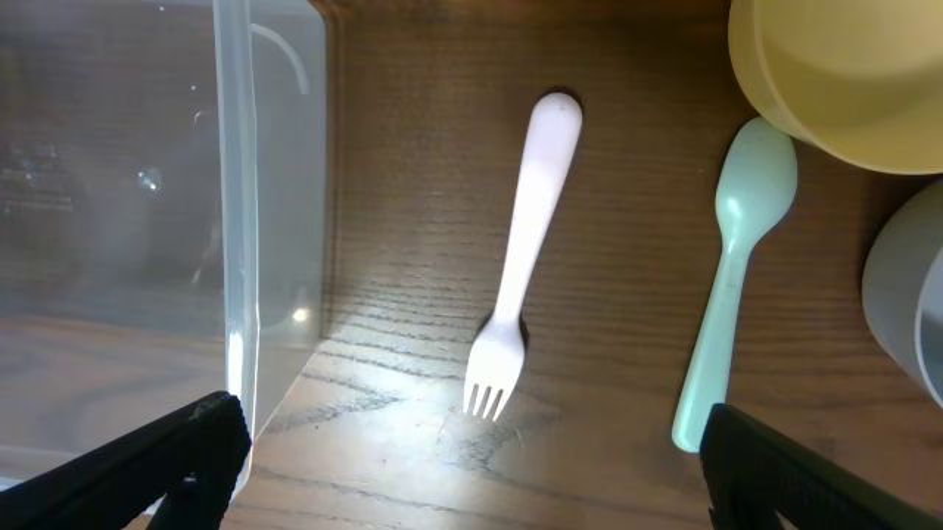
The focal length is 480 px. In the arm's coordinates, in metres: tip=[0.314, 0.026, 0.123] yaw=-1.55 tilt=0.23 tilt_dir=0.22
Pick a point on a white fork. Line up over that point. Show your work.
White fork: pixel (519, 252)
Going straight down, the gripper lands at: (481, 279)
Offset right in the image ≈ 0.017 m
Offset up in the image ≈ 0.015 m
Image right, in the arm's axes = (cos(yaw), sin(yaw)) = (cos(-1.55), sin(-1.55)) = (0.021, -1.000)
Image up, in the arm's axes = (-sin(yaw), cos(yaw)) = (1.000, 0.021)
Move = offset right * image right + offset up * image up = 0.017 * (0.021, -1.000) + 0.015 * (1.000, 0.021) = (0.015, -0.017) m
Target = tip + move = (0.314, 0.026) + (0.015, -0.017) = (0.329, 0.009) m
Distance to move = sqrt(0.015^2 + (-0.017)^2) = 0.023 m
Lined up before the move (within 0.02 m)? 0.023 >= 0.02, so no
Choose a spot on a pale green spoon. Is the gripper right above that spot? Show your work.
Pale green spoon: pixel (733, 280)
Going straight down, the gripper lands at: (481, 279)
Offset right in the image ≈ 0.113 m
Offset up in the image ≈ 0.003 m
Image right, in the arm's axes = (cos(yaw), sin(yaw)) = (cos(-1.55), sin(-1.55)) = (0.021, -1.000)
Image up, in the arm's axes = (-sin(yaw), cos(yaw)) = (1.000, 0.021)
Move = offset right * image right + offset up * image up = 0.113 * (0.021, -1.000) + 0.003 * (1.000, 0.021) = (0.005, -0.113) m
Target = tip + move = (0.314, 0.026) + (0.005, -0.113) = (0.319, -0.087) m
Distance to move = sqrt(0.005^2 + (-0.113)^2) = 0.113 m
Lined up (within 0.02 m)? 0.113 >= 0.02, so no
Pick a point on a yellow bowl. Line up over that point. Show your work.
Yellow bowl: pixel (840, 74)
Going straight down, the gripper lands at: (481, 279)
Offset right in the image ≈ 0.148 m
Offset up in the image ≈ 0.091 m
Image right, in the arm's axes = (cos(yaw), sin(yaw)) = (cos(-1.55), sin(-1.55)) = (0.021, -1.000)
Image up, in the arm's axes = (-sin(yaw), cos(yaw)) = (1.000, 0.021)
Move = offset right * image right + offset up * image up = 0.148 * (0.021, -1.000) + 0.091 * (1.000, 0.021) = (0.094, -0.146) m
Target = tip + move = (0.314, 0.026) + (0.094, -0.146) = (0.408, -0.120) m
Distance to move = sqrt(0.094^2 + (-0.146)^2) = 0.174 m
Lined up before the move (within 0.02 m)? 0.174 >= 0.02, so no
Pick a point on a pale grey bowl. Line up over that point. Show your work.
Pale grey bowl: pixel (911, 295)
Going straight down, the gripper lands at: (481, 279)
Offset right in the image ≈ 0.159 m
Offset up in the image ≈ 0.008 m (as if seen from straight overhead; perspective puts the point's pixel below the landing spot)
Image right, in the arm's axes = (cos(yaw), sin(yaw)) = (cos(-1.55), sin(-1.55)) = (0.021, -1.000)
Image up, in the arm's axes = (-sin(yaw), cos(yaw)) = (1.000, 0.021)
Move = offset right * image right + offset up * image up = 0.159 * (0.021, -1.000) + 0.008 * (1.000, 0.021) = (0.011, -0.159) m
Target = tip + move = (0.314, 0.026) + (0.011, -0.159) = (0.325, -0.133) m
Distance to move = sqrt(0.011^2 + (-0.159)^2) = 0.159 m
Lined up before the move (within 0.02 m)? 0.159 >= 0.02, so no
